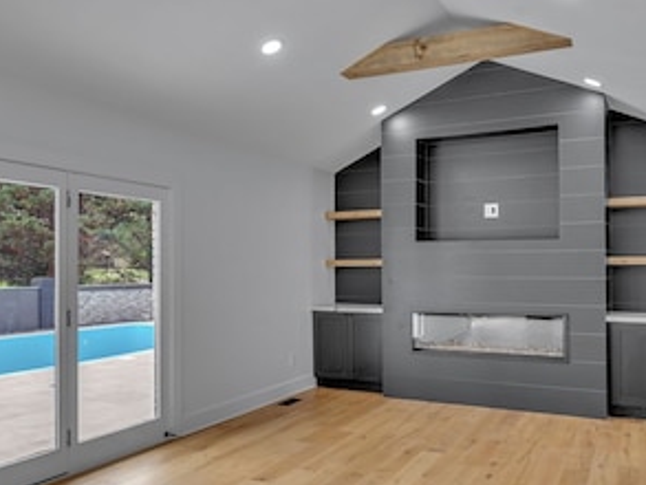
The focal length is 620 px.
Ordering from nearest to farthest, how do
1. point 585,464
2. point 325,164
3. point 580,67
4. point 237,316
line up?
point 585,464 → point 580,67 → point 237,316 → point 325,164

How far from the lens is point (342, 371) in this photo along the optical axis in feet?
21.6

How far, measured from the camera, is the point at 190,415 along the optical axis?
4.97m

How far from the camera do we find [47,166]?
13.0 feet

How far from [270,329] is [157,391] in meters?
1.52

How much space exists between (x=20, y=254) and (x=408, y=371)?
362 centimetres

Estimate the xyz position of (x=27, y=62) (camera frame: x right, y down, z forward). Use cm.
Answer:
(-163, -98, 367)

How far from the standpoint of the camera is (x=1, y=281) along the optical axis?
3702 mm

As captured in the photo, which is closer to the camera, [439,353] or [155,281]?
[155,281]

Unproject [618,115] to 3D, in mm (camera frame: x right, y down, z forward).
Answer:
(2716, -1146, 5587)

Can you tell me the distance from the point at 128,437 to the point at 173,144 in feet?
7.25

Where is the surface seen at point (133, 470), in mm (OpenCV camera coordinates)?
(-1231, 1507, 4047)

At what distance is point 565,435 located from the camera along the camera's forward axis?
4.61m

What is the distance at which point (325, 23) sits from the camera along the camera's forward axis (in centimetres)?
434

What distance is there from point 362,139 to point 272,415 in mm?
2976

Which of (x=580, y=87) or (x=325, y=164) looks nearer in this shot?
(x=580, y=87)

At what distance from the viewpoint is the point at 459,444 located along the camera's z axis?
4456 mm

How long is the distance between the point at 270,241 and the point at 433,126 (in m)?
1.93

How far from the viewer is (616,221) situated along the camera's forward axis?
5562 mm

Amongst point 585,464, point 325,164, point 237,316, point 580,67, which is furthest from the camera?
point 325,164

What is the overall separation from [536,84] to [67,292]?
425 cm

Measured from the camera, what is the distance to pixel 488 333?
229 inches
